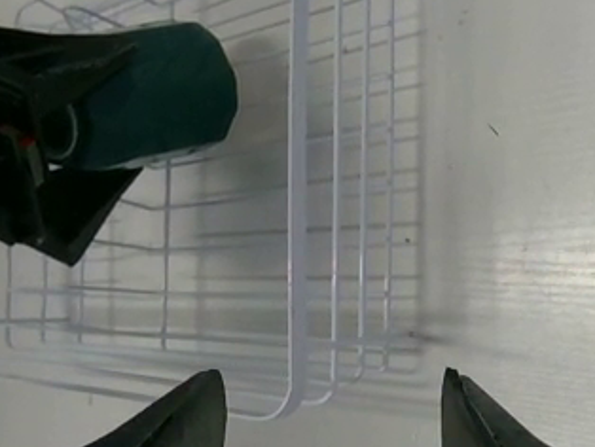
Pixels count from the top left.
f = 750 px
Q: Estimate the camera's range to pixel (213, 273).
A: Its depth is about 21.1 in.
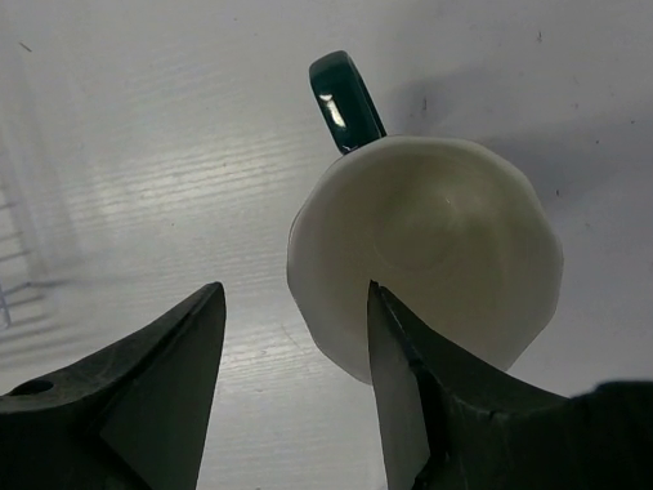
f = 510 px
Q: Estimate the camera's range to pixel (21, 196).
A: Its depth is about 11.9 in.
